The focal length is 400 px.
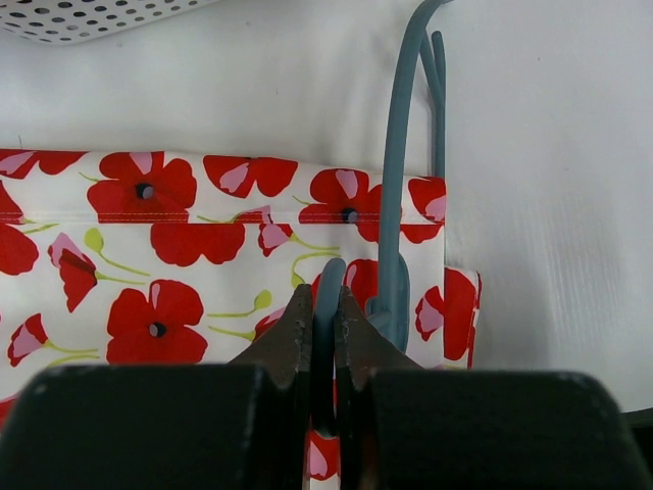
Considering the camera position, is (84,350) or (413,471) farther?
(84,350)

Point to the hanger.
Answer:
[393,183]

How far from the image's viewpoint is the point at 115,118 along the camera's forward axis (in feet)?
0.807

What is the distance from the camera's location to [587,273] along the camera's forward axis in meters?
0.270

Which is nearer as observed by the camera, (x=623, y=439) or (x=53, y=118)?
(x=623, y=439)

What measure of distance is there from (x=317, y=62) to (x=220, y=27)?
0.065 m

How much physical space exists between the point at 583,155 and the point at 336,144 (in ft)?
0.565

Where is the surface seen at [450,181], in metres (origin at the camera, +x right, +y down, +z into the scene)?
(0.083, -0.039, 0.263)

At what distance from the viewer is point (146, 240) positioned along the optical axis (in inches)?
8.83

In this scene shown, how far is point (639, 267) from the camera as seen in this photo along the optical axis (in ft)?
0.896

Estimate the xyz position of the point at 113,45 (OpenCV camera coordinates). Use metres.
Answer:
(-0.131, -0.120, 0.246)

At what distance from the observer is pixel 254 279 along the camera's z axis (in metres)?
0.228

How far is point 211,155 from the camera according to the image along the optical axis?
0.230 metres

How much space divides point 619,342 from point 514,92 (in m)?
0.189

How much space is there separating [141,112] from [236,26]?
82 millimetres

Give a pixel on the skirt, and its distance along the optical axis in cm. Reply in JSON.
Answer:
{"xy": [183, 245], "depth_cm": 22.6}

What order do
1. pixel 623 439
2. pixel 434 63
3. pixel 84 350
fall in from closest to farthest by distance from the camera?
pixel 623 439 < pixel 84 350 < pixel 434 63

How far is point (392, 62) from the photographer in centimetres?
26.1

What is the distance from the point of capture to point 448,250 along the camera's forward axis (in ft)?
0.859
